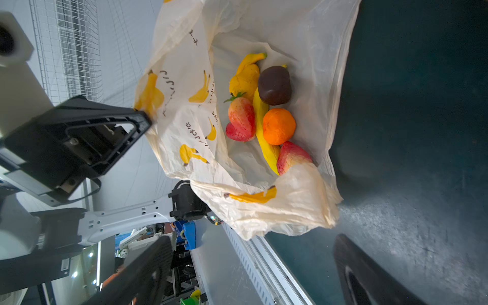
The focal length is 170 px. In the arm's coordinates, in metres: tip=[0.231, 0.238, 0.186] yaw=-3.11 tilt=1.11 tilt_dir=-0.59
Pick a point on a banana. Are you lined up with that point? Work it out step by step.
Banana: pixel (265, 147)
Spot straight below the gripper: (309, 226)
Error right in the image ≈ -0.156 m
Error up in the image ≈ 0.066 m
Image right, in the arm's axes = (cos(yaw), sin(yaw)) = (cos(-3.11), sin(-3.11)) = (-1.000, -0.032)
Image up, in the arm's axes = (-sin(yaw), cos(yaw)) = (0.032, -1.000)
Move = error right × image right + error up × image up = -0.156 × (-1.000, -0.032) + 0.066 × (0.032, -1.000) = (0.158, -0.061) m
New position = tip + move = (0.231, 0.238) + (0.158, -0.061) = (0.389, 0.177) m
Length of the move = √(0.158² + (-0.061)²) = 0.169 m
Lined up (within 0.02 m)? 0.169 ≥ 0.02, so no
